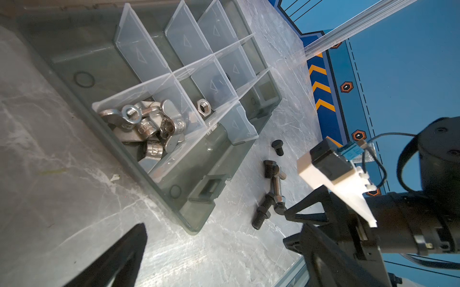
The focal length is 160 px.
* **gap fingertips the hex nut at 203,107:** 17 cm
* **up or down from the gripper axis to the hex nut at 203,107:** up
